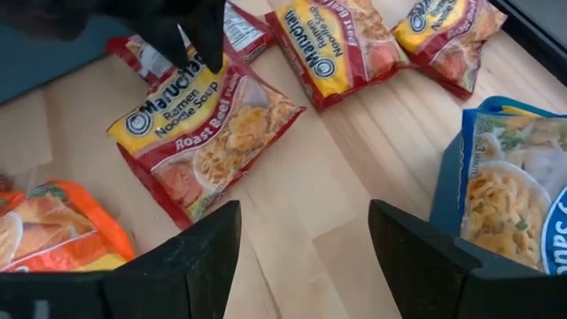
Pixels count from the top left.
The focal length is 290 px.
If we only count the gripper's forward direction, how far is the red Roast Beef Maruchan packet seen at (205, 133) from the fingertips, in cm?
13.4
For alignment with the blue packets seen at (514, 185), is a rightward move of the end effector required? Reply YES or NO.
YES.
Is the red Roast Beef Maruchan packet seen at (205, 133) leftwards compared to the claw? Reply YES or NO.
YES.
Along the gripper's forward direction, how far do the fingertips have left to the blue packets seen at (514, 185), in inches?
1.9
